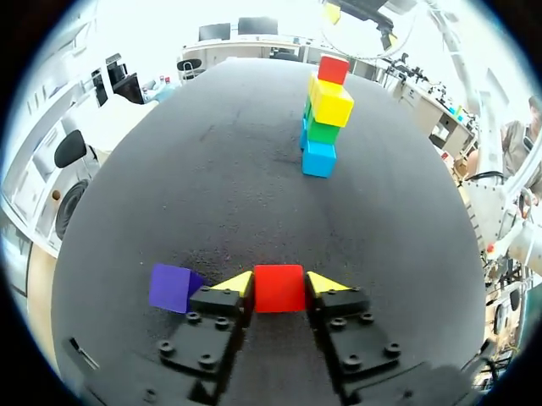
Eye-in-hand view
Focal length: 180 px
### From the camera's point of view, which is nearer: the purple cube seen at (173, 287) or the point at (309, 117)?
purple cube seen at (173, 287)

### what is distance of the loose red cube seen at (278, 288) to the camera
In millimeters, please. Number only.
102

### Depth estimate for the point at (380, 268), please. In millimeters, please. Number only.
142

### Please tell me the depth of the point at (225, 250) as seen from the camera. In millimeters, please. Number only.
141

### What is the distance between the camera and the point at (408, 311) in millimeters? Number only.
116

### Need to know the nearer one: the point at (261, 81) or the point at (191, 286).
point at (191, 286)

